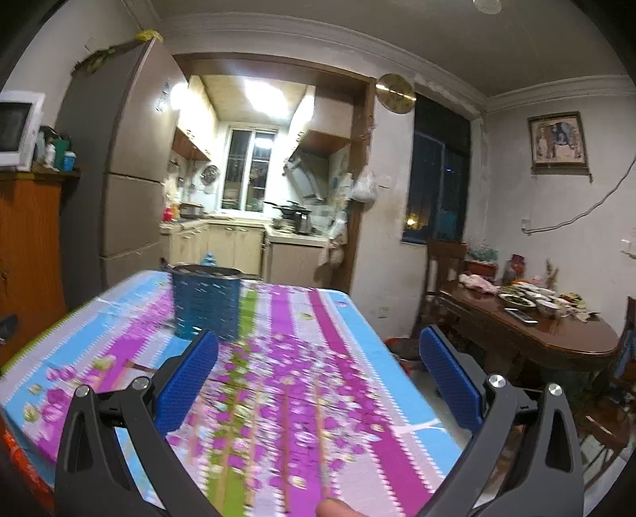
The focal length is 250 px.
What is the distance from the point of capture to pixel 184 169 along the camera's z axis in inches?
115.18

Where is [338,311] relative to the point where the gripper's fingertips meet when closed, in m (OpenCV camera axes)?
(0.056, 0.105, 0.582)

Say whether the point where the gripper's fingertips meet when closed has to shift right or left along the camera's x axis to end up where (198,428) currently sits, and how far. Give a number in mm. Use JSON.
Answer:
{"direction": "left", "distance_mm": 157}

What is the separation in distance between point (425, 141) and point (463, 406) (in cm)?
218.6

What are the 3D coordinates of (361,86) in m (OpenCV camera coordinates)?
(0.324, -1.379, 1.517)

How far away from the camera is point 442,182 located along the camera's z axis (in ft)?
6.240

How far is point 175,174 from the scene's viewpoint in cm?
263.9

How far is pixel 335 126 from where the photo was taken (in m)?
1.749

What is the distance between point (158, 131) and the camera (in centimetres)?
95.2

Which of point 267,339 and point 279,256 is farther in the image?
point 279,256

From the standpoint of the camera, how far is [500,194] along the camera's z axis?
1.765m

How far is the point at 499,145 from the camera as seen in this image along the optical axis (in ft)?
5.537

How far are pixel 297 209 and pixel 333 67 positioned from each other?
1348mm

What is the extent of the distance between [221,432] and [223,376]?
0.120 meters

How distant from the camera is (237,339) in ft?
1.542

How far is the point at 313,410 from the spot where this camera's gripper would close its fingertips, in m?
0.256

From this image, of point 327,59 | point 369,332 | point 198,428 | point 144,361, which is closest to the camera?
point 198,428

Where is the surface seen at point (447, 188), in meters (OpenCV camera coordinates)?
(1.173, -0.685, 1.941)

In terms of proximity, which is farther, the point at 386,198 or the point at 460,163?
the point at 460,163

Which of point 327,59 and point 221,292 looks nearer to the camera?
point 221,292

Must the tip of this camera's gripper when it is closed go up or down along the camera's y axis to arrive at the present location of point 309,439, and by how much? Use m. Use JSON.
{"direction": "down", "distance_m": 0.192}

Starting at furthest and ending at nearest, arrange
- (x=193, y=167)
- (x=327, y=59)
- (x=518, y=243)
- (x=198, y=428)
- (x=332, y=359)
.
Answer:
(x=193, y=167)
(x=518, y=243)
(x=327, y=59)
(x=332, y=359)
(x=198, y=428)

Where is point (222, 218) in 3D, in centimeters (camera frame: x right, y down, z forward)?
(-135.1, -62.5, 316.7)

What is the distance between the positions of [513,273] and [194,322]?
2073mm

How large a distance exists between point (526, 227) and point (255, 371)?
7.236 ft

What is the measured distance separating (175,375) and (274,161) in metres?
3.880

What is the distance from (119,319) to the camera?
0.415 metres
